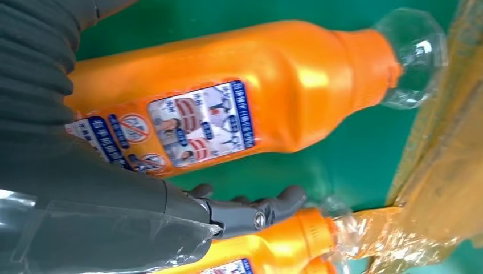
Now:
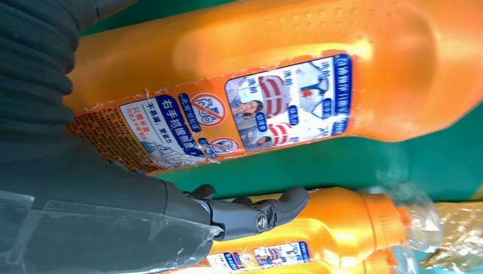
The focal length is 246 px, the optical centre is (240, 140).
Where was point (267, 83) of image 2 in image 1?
[182, 103]
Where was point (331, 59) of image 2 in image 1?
[229, 84]
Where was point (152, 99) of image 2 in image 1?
[84, 120]
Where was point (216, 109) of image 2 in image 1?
[141, 127]
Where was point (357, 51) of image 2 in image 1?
[247, 78]
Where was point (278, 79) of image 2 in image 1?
[190, 100]
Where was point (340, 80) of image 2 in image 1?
[239, 100]
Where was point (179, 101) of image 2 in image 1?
[109, 121]
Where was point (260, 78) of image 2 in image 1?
[176, 100]
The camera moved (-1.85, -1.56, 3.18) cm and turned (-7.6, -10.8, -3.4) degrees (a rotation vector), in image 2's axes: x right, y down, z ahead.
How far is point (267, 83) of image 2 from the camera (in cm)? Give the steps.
Match in image 1: (182, 103)
Lens distortion: small
With the camera's turn undone = (182, 103) rotated by (7.6, 10.8, 3.4) degrees = (232, 68)
Parallax in x = 232 − 267 = -35 px
Pixels from centre = 232 − 240 = -8 px
Depth = (focal length × move right − pixels from centre × move ahead) / parallax = (246 × (-1.85) − (-8) × 3.18) / (-35) = (-455.1 − (-25.44)) / (-35) = -429.66 / (-35) = 12.3 cm
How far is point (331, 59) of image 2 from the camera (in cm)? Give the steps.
Match in image 1: (229, 84)
Lens distortion: small
With the camera's turn undone = (229, 84) rotated by (7.6, 10.8, 3.4) degrees = (281, 48)
Parallax in x = 281 − 331 = -50 px
Pixels from centre = 281 − 240 = 41 px
Depth = (focal length × move right − pixels from centre × move ahead) / parallax = (246 × (-1.85) − 41 × 3.18) / (-50) = (-455.1 − 130.38) / (-50) = -585.48 / (-50) = 11.7 cm
